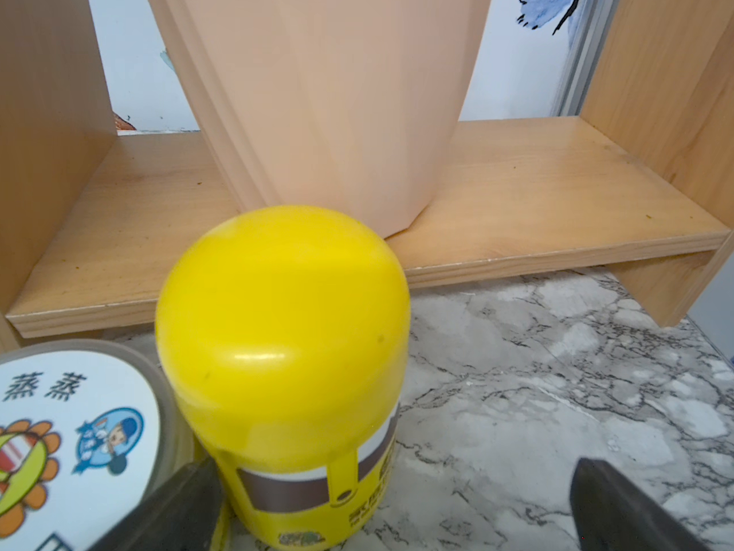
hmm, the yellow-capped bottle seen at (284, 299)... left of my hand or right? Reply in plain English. With the gripper as reference, the yellow-capped bottle seen at (284, 299) sits to the left.
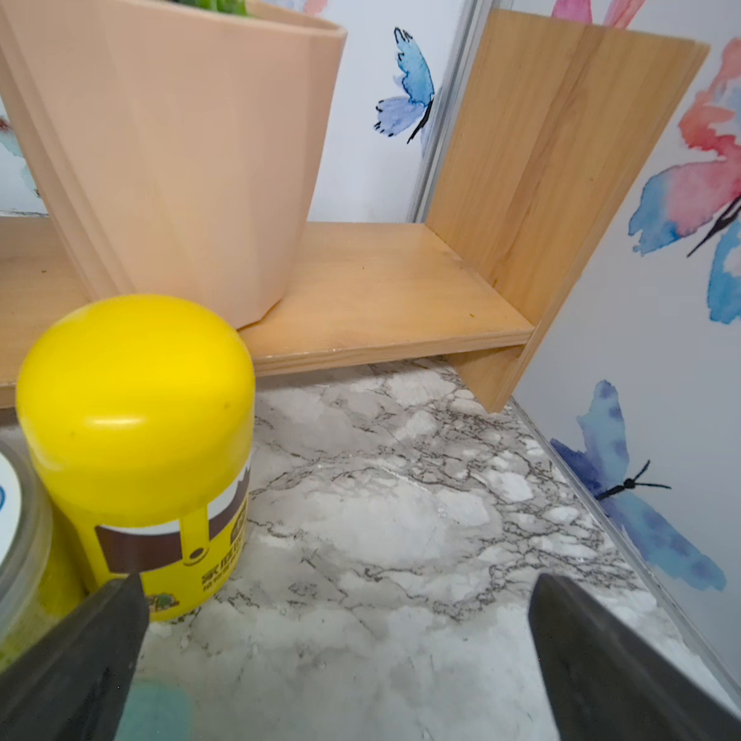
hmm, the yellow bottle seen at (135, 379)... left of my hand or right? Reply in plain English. With the gripper as reference, the yellow bottle seen at (135, 379) sits to the left.
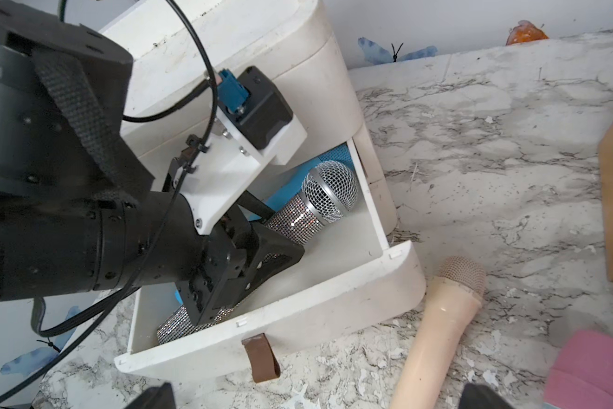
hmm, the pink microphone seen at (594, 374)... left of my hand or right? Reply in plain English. With the gripper as reference, the pink microphone seen at (594, 374) sits to the right.
